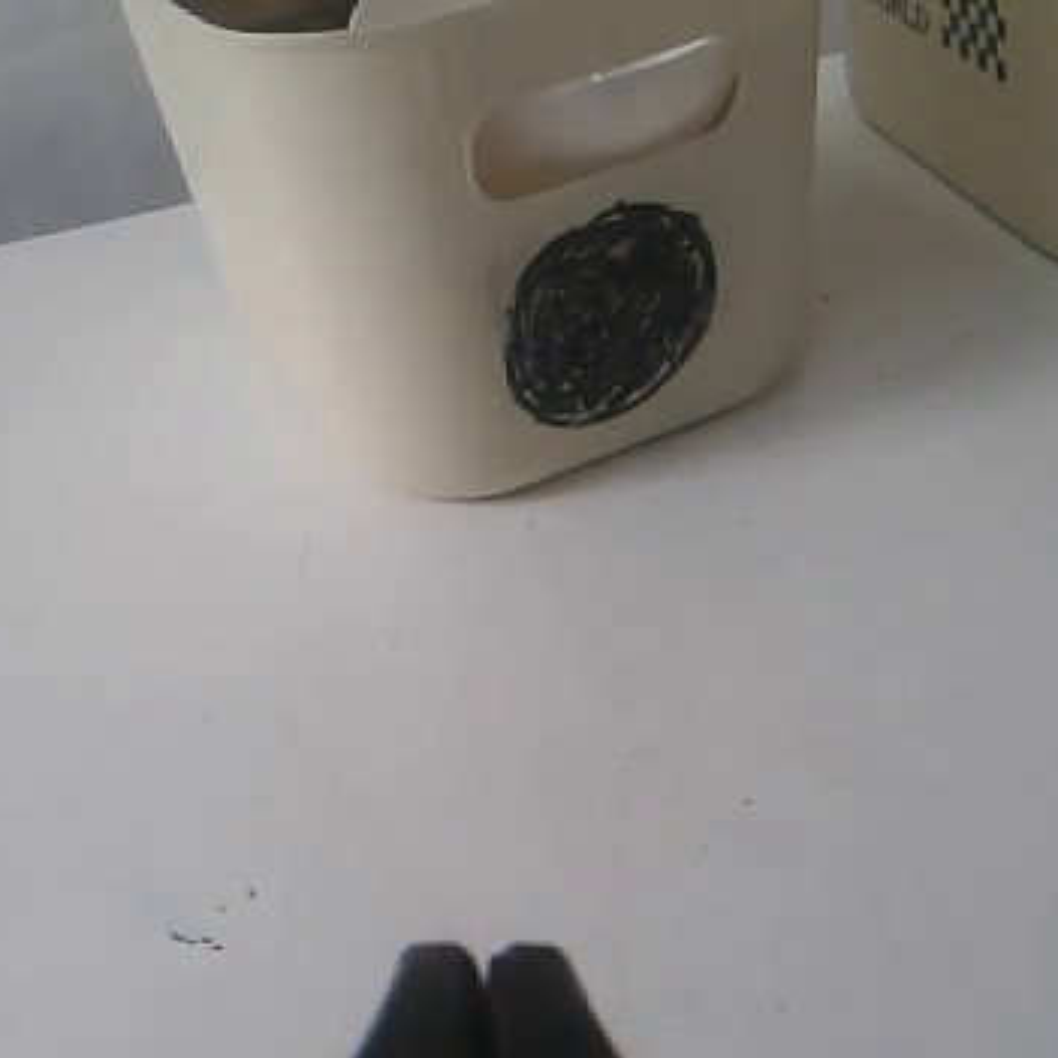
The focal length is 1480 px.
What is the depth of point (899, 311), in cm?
51.8
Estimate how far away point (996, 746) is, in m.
0.349
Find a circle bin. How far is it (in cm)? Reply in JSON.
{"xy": [489, 324], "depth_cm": 41.8}
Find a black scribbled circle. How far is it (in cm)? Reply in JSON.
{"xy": [610, 308], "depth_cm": 43.0}
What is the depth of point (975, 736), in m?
0.353
